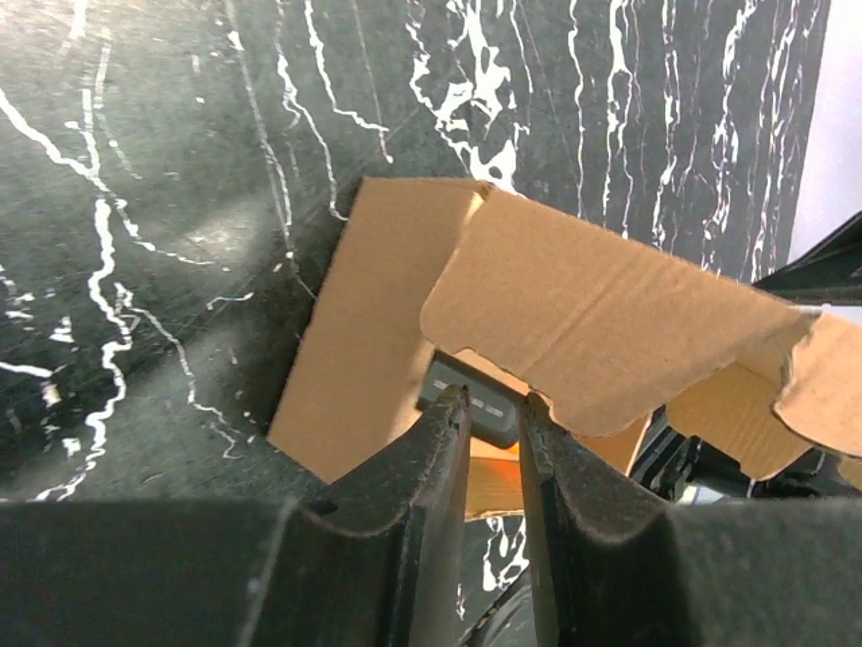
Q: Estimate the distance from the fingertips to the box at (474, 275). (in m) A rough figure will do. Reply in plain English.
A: The separation between the fingertips and the box measures 0.03m.
